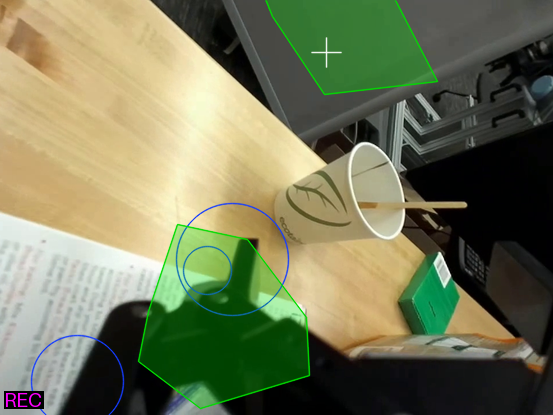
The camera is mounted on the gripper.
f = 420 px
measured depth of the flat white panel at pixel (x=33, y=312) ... 10.4 in
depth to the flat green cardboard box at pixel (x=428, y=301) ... 21.9 in
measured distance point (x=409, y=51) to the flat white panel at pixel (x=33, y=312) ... 48.7 in
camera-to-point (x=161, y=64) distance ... 15.0 in
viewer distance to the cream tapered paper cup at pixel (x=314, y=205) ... 14.9 in
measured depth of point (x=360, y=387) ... 2.9 in
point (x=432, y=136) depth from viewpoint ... 115.0 in
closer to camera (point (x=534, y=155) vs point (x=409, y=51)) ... Point (x=534, y=155)
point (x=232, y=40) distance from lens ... 75.4 in
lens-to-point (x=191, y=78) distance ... 15.8 in
